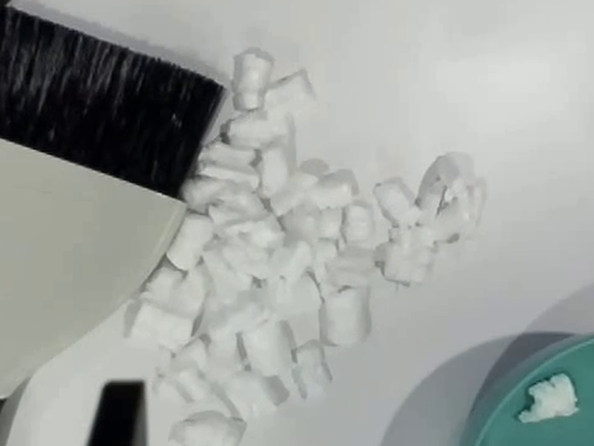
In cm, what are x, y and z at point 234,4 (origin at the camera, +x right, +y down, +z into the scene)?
(-3.4, -11.2, 48.0)

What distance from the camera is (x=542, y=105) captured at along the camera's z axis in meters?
0.509

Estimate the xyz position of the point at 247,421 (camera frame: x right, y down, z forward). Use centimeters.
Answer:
(-2.8, 11.1, 49.9)

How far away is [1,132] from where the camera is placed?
44.3cm

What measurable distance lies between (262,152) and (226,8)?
0.250 ft

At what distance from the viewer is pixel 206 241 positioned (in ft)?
1.538

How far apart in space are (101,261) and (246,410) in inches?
4.60

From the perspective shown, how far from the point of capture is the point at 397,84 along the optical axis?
49.7 cm

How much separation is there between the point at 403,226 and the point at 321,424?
0.119m

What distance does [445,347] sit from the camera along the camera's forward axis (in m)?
0.511

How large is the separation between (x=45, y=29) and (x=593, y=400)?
356 millimetres

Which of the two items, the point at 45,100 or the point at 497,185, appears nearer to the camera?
the point at 45,100

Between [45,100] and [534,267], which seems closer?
[45,100]

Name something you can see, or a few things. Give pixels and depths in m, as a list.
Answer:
- brush [27, 241]: 0.452 m

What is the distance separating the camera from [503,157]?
508mm

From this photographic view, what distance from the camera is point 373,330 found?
505mm

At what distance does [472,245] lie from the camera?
0.508 metres

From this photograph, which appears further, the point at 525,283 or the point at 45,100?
the point at 525,283
